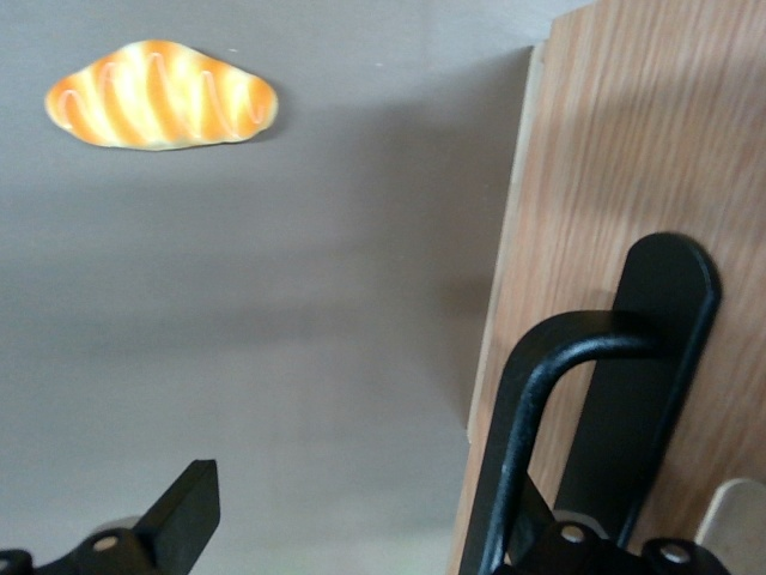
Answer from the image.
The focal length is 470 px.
In the tool frame, what's the up-or-down component of the offset to the black handle near <539, 407> from the tool axis?
1: down: 3 centimeters
2: up: 3 centimeters
2
Relative to the gripper, how far over to the left or right is the black handle near <539, 407>?
1: left: 5 centimeters
2: right: 5 centimeters
2
